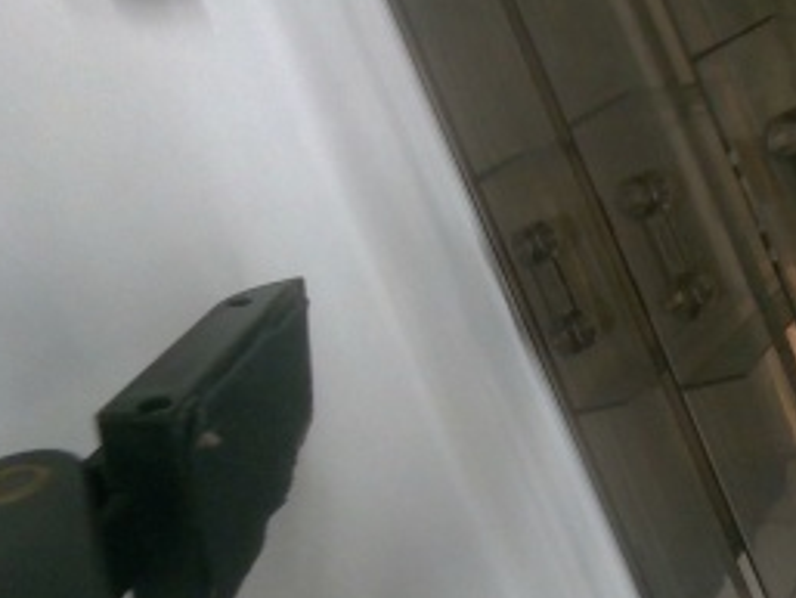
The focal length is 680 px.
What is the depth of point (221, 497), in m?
0.070
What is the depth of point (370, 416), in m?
0.148
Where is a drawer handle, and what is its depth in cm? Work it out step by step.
Pixel: (645, 190)
Edges: (635, 178), (698, 313)
Size in the image = sqrt((698 - 635)^2 + (313 - 178)^2) = 149 px
True size ≈ 3.5 cm
Depth = focal length * true size / size in the image = 680 * 3.5 / 149 = 16.0 cm
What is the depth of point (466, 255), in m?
0.183
